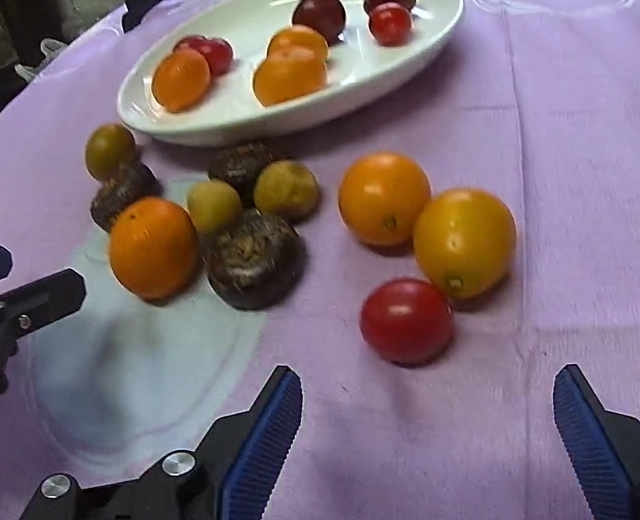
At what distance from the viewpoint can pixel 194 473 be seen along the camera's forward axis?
78 millimetres

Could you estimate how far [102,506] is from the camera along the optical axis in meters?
0.075

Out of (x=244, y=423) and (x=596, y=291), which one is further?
(x=596, y=291)

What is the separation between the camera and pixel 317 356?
0.547 ft

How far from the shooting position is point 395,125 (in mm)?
240

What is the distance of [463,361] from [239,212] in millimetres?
119

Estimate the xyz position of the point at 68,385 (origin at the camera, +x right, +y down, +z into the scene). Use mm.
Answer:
(-126, 59, 194)

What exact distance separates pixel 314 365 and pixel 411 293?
0.047 metres

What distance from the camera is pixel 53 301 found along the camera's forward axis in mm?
169

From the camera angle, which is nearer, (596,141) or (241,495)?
(241,495)

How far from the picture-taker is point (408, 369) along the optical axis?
0.152m

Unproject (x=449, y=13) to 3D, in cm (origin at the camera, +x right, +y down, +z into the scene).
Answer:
(7.9, -16.7, 26.7)

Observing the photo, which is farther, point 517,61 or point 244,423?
point 517,61

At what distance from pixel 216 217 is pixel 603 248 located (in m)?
0.163

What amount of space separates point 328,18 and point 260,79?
0.091 metres

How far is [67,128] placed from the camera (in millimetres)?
386

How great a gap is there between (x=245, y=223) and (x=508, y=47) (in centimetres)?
20.8

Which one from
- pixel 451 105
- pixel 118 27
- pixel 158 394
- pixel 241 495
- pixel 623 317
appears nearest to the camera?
pixel 241 495

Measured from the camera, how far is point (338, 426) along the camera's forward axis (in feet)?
0.482

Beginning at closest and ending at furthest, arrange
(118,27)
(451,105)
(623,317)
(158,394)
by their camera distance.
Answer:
(623,317)
(158,394)
(451,105)
(118,27)

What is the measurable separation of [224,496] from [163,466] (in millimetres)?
14

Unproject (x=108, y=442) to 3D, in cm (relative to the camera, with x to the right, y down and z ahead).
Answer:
(-9.3, 7.4, 16.8)

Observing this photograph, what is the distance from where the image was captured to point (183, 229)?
7.84 inches
